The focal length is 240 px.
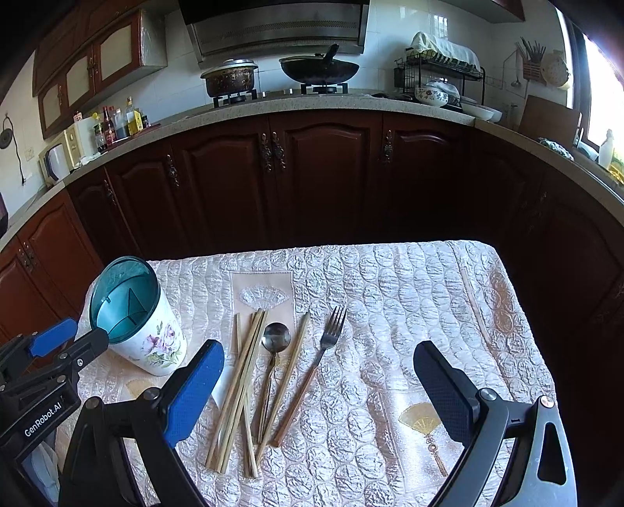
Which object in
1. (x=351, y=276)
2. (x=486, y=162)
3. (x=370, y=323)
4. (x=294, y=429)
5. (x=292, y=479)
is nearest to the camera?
(x=292, y=479)

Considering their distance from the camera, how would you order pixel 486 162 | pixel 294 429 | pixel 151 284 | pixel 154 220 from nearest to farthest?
pixel 294 429, pixel 151 284, pixel 486 162, pixel 154 220

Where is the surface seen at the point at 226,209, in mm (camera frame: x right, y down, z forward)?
(-368, -283, 933)

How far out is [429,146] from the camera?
75.7cm

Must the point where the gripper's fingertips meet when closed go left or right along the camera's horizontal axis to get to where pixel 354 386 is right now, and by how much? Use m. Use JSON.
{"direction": "right", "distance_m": 0.049}

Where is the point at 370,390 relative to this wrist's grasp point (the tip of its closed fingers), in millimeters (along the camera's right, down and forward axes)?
(68, 103, 140)

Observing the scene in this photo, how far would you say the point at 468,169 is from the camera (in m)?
0.766

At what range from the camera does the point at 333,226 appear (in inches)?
39.81

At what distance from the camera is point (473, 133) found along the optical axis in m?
0.666

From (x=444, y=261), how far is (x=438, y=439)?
28.0 centimetres

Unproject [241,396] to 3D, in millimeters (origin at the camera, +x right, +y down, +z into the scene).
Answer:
(-91, 150, 268)

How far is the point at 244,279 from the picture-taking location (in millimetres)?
371

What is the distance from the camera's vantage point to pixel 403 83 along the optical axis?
0.946 metres

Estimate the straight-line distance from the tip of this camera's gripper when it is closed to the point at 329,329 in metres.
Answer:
0.213

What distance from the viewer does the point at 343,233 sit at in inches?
40.81

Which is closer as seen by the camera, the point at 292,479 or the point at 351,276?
the point at 292,479

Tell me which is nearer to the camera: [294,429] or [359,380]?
[294,429]

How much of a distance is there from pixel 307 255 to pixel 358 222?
683 mm

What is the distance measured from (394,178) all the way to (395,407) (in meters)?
0.850

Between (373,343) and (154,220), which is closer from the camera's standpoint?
(373,343)

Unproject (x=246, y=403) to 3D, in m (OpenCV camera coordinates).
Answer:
(-0.085, 0.157, 0.262)

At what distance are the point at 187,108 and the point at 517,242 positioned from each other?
1.720 meters

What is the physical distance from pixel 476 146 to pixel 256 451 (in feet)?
3.599

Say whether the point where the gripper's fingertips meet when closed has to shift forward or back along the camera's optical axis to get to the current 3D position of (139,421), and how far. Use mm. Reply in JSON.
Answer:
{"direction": "back", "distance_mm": 79}

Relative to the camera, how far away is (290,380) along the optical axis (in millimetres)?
286

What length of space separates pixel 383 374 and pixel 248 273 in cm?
25.1

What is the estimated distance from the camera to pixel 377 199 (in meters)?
0.925
